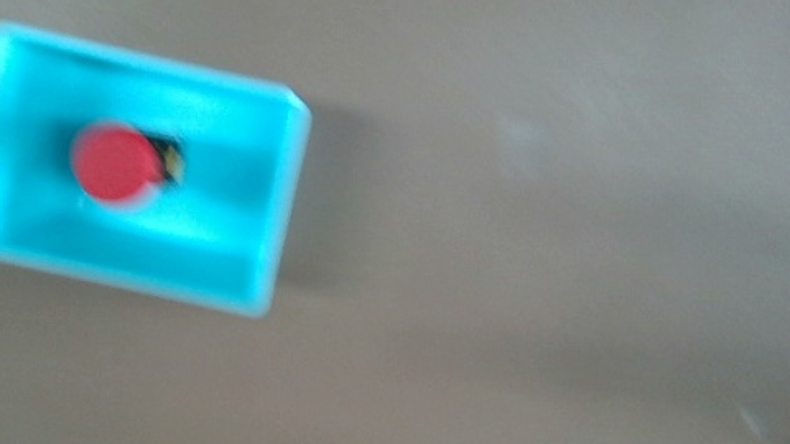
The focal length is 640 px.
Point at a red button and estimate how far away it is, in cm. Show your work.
Pixel: (117, 163)
Endpoints: (73, 162), (162, 162)
Apparent span = 162 − 73 = 89 px
Physical span ≈ 4.0 cm
Depth = focal length × physical span / apparent span = 640 × 4.0 / 89 = 28.8 cm
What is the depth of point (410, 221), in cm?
38.0
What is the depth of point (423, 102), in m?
0.36
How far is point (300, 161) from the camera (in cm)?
37.0
